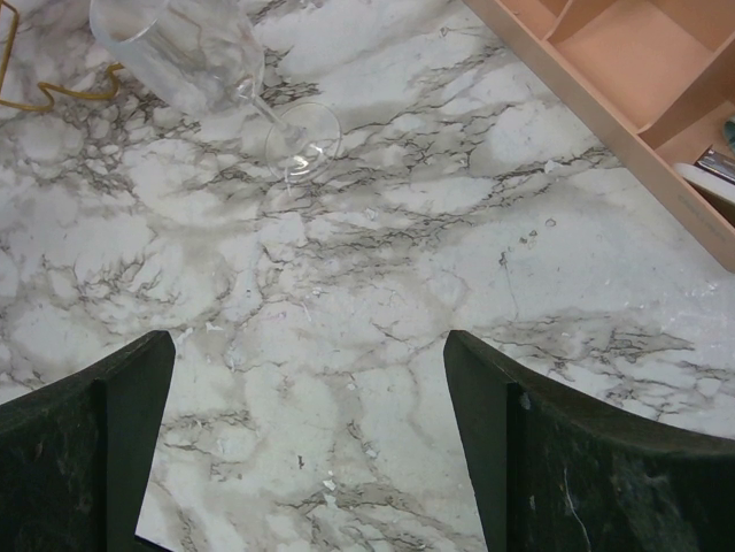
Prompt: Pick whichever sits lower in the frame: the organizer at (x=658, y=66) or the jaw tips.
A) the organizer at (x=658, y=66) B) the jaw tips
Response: B)

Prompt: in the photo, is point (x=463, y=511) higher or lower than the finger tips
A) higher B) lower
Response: B)

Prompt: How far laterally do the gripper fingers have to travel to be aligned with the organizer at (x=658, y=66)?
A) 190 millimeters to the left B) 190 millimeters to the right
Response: B)

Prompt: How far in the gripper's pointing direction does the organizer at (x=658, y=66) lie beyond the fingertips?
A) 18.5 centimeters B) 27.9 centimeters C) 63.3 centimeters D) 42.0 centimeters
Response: A)

